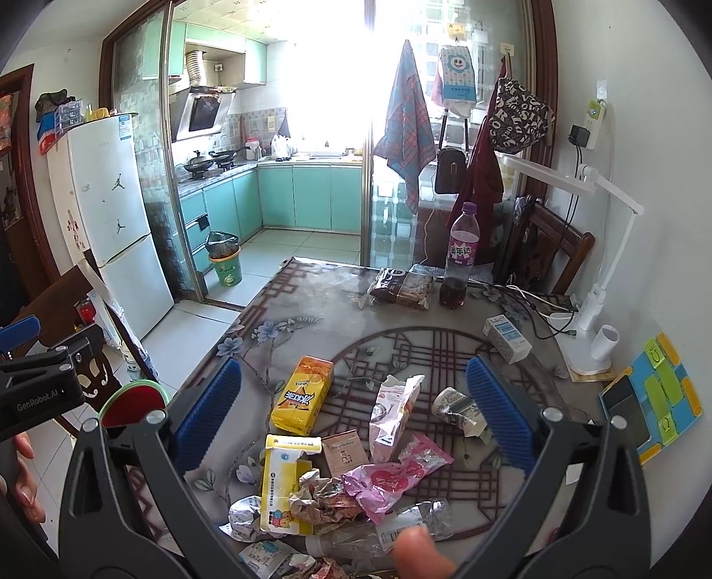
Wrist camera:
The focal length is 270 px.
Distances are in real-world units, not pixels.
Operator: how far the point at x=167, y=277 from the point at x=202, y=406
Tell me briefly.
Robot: About 226.9 cm apart.
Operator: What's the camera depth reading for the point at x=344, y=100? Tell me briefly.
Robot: About 253.0 cm from the camera.
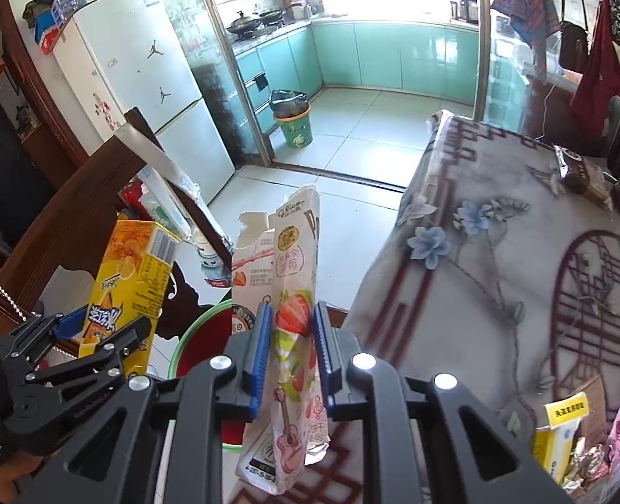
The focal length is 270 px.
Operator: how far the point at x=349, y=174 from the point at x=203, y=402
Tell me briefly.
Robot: About 161.5 cm apart.
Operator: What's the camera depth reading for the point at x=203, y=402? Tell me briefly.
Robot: About 6.1 cm from the camera.
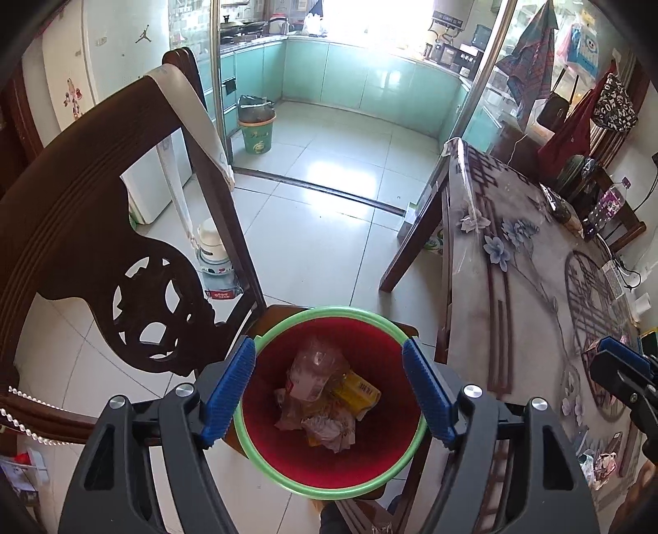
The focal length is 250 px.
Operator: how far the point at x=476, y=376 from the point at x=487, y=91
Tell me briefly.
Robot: About 112.5 cm apart.
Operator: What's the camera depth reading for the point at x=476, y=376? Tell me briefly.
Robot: About 22.7 cm from the camera.
